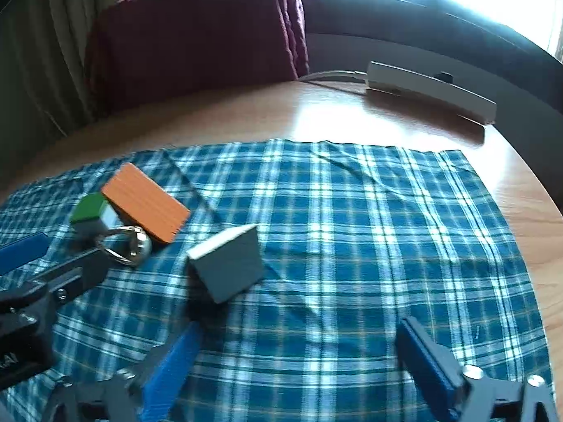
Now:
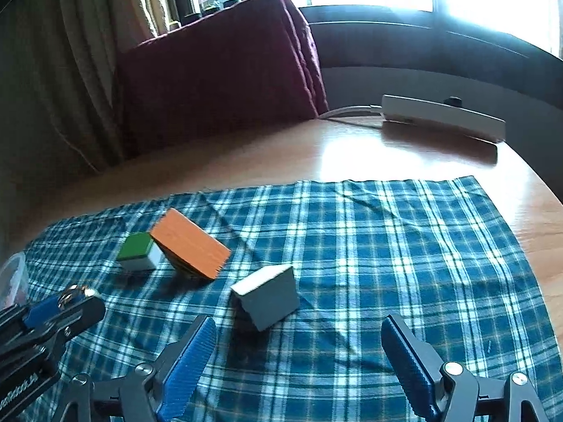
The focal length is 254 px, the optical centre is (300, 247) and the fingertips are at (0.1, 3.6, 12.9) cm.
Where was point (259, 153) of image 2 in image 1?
[233, 112]
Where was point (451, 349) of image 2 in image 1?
[437, 333]
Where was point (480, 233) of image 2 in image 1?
[468, 209]
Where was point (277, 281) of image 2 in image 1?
[238, 244]
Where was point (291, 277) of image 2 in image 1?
[255, 241]
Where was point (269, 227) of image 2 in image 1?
[235, 185]
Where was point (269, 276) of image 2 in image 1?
[228, 238]
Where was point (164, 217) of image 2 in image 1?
[120, 173]
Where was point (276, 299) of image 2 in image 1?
[238, 266]
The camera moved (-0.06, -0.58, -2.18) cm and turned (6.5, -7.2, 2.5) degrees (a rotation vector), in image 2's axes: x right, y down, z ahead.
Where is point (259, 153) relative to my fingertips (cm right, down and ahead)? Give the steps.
Match in image 1: (233, 112)
Lens distortion: too large to triangulate
Estimated depth ≈ 30.5 cm
Right of the camera ≈ -5.2 cm
Down from the camera ≈ -12.0 cm
Offset = (right, down, depth) - fingertips = (-5.2, -12.0, 30.5) - (0.1, 3.6, 12.9) = (-5.3, -15.6, 17.6) cm
Between the fingers? no
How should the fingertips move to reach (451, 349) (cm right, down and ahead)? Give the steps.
Match in image 1: (437, 333)
Lens distortion: too large to triangulate
Estimated depth ≈ 11.9 cm
Right of the camera ≈ 8.7 cm
Down from the camera ≈ 5.9 cm
Offset = (right, down, depth) - fingertips = (8.7, 5.9, 11.9) - (0.1, 3.6, 12.9) = (8.6, 2.3, -1.0) cm
Between the fingers? no
